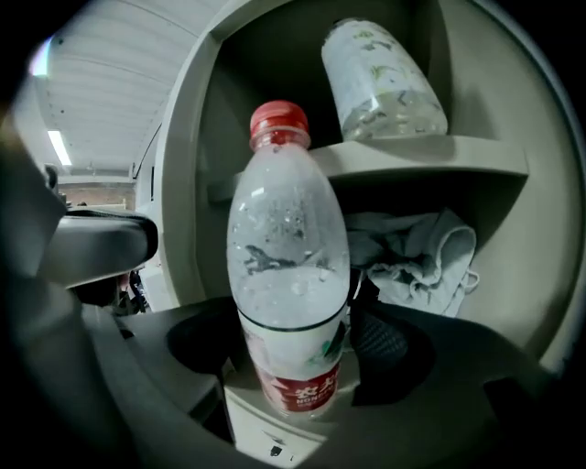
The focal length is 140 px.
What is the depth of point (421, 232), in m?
0.152
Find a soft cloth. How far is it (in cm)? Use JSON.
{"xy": [417, 257], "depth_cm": 16.3}
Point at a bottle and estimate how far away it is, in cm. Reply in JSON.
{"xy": [287, 243], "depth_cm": 4.8}
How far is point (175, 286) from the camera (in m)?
0.081
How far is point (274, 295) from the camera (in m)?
0.049
